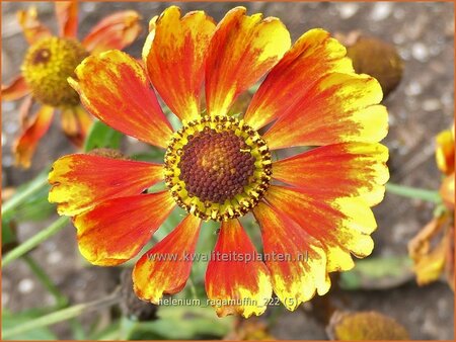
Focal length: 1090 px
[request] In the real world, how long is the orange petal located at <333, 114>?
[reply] 23 millimeters
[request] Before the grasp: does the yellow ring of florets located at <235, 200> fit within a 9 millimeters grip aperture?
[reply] no
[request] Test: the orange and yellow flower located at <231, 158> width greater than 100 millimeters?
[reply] no
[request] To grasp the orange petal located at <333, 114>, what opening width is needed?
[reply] 12 millimeters
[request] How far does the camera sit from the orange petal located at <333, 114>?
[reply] 202 millimeters
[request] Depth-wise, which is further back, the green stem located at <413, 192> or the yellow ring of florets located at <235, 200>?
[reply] the green stem
